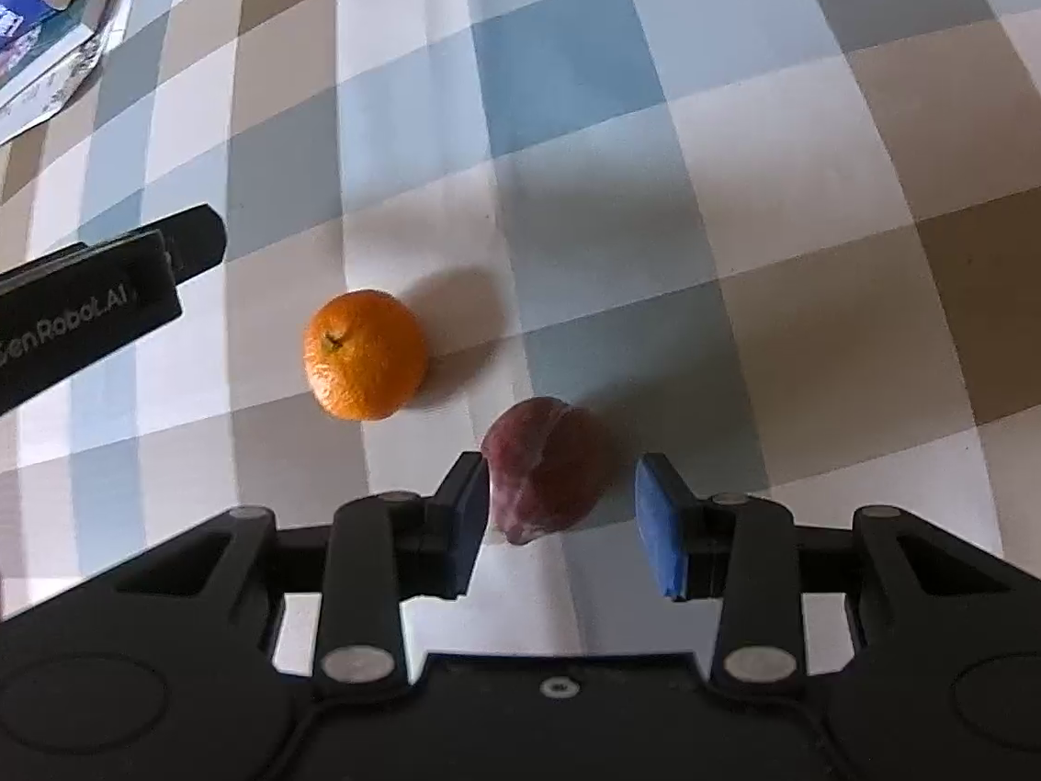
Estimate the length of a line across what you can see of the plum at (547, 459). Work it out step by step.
Physical size ≈ 3.6 cm
Edges: (538, 397), (558, 530)
Apparent size = √((558 − 538)² + (530 − 397)²) = 134 px
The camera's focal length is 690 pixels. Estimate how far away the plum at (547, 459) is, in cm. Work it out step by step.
Distance from the camera = focal length × physical size ÷ apparent size = 690 × 3.6 ÷ 134 = 18.5 cm
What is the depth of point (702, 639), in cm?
17.8
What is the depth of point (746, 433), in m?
0.19
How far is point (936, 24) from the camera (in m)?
0.20
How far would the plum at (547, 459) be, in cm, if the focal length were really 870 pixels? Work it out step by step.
Distance from the camera = focal length × physical size ÷ apparent size = 870 × 3.6 ÷ 134 = 23.4 cm
